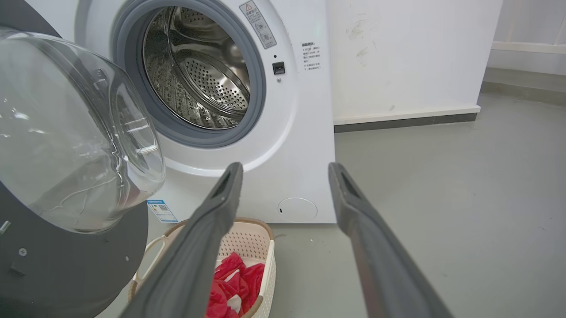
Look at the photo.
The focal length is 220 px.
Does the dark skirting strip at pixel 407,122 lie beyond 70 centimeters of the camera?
yes

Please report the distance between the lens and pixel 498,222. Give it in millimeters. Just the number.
588

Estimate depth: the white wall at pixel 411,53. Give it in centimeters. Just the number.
87.9

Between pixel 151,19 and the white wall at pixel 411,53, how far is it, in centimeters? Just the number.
92.5

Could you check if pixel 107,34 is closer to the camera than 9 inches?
no

